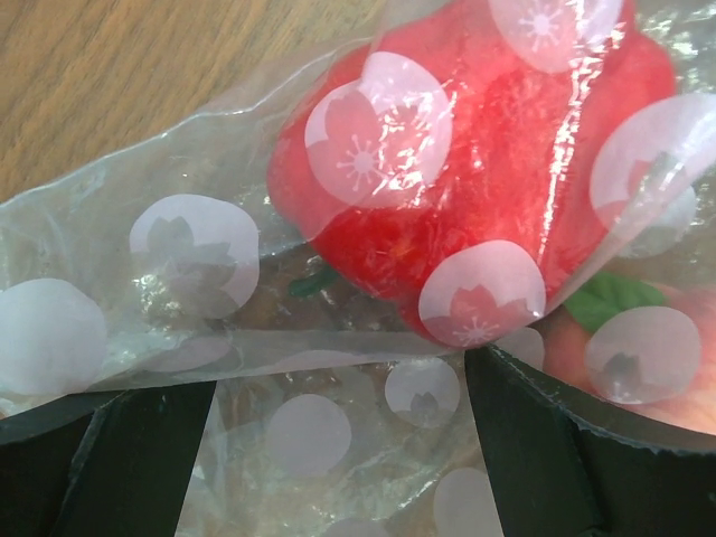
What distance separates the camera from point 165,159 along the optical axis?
5.42 inches

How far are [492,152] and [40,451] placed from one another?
0.109 m

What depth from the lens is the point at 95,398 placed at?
88mm

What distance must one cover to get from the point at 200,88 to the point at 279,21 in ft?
0.103

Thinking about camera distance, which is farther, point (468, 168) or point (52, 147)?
point (52, 147)

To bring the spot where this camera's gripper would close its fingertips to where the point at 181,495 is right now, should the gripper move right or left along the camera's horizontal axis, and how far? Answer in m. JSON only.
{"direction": "left", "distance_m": 0.042}

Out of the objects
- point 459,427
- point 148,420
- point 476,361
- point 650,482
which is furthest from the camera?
point 459,427

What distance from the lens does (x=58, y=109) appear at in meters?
0.131

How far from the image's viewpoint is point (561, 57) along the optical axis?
11.2cm

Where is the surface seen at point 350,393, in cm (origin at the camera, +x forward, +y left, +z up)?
(17.3, 0.6, -4.8)

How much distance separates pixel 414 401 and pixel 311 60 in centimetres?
12.8

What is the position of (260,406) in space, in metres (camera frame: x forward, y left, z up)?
(0.171, 0.041, -0.053)

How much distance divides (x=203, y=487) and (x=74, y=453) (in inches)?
4.21

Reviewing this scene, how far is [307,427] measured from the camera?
175 mm

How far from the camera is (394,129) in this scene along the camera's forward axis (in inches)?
4.07

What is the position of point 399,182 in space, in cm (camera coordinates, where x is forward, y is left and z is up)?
(10.6, -0.8, 2.2)

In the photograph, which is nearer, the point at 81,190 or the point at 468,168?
the point at 468,168

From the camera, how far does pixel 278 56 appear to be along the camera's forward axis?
13.3 cm

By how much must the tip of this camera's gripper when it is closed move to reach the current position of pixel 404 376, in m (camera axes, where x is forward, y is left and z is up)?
(0.022, -0.023, -0.016)

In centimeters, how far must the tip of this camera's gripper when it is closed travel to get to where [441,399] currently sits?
5.1

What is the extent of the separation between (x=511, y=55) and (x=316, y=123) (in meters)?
0.053

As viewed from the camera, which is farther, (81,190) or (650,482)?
(81,190)

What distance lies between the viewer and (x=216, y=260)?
4.86 inches

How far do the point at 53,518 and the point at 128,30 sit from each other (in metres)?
0.127

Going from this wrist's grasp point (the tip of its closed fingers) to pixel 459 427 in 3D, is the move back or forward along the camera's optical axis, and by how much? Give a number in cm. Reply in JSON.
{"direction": "forward", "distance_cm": 2.5}

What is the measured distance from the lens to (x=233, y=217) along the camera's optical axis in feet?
0.409

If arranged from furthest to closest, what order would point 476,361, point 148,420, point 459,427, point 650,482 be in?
point 459,427 → point 476,361 → point 148,420 → point 650,482
